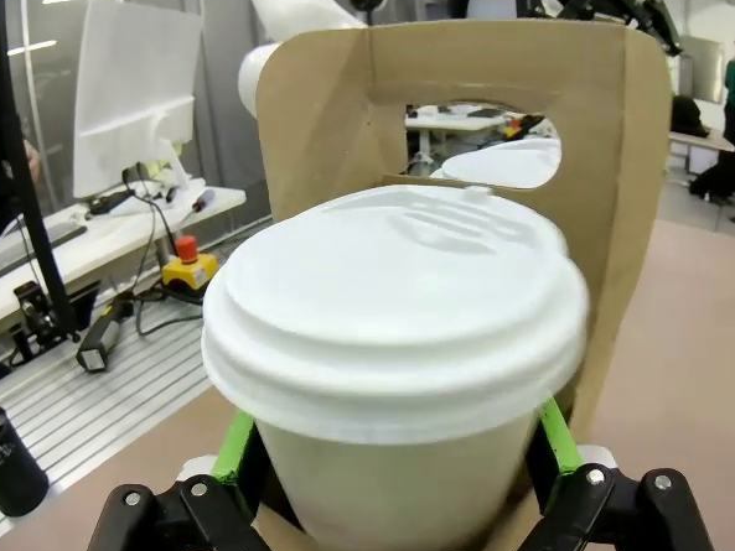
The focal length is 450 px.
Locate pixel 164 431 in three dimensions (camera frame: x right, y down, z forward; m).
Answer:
(-0.146, 0.110, 0.287)

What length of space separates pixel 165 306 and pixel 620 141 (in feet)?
2.589

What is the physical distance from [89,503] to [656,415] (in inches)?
15.03

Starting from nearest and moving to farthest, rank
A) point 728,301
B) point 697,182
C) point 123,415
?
point 728,301
point 123,415
point 697,182

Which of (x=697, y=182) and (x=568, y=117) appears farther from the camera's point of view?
(x=697, y=182)

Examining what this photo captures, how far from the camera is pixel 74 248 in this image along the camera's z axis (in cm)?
78.3

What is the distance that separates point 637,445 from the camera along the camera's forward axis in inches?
9.34

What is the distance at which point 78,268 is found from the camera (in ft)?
2.280

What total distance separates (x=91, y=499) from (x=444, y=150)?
2.181 meters

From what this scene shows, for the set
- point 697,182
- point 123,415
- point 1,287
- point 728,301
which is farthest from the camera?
point 697,182

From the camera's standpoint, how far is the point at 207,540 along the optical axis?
7.7 cm

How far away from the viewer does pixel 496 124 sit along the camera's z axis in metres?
2.071

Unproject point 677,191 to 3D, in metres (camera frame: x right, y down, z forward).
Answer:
(2.874, -0.808, 3.469)

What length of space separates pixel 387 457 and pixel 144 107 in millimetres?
1044

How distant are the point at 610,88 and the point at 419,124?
2069mm

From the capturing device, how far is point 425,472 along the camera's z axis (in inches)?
3.06

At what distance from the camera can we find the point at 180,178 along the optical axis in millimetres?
1049

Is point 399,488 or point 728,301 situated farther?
point 728,301

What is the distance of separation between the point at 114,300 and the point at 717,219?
12.616 ft

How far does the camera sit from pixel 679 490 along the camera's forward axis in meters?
0.075

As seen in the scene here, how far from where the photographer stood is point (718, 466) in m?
0.205

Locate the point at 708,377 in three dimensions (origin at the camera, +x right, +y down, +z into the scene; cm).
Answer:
(27.1, 7.9, 28.0)

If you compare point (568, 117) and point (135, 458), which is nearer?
point (568, 117)
